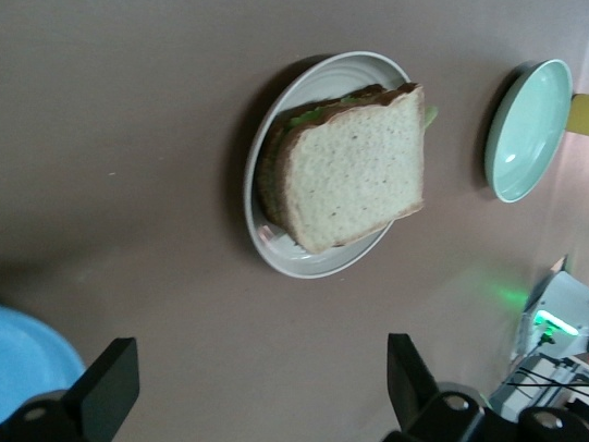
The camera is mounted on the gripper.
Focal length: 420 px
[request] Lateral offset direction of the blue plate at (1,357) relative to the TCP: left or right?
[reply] left
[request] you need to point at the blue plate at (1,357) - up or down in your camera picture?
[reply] down
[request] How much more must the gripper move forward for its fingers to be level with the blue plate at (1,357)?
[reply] 7.9 cm
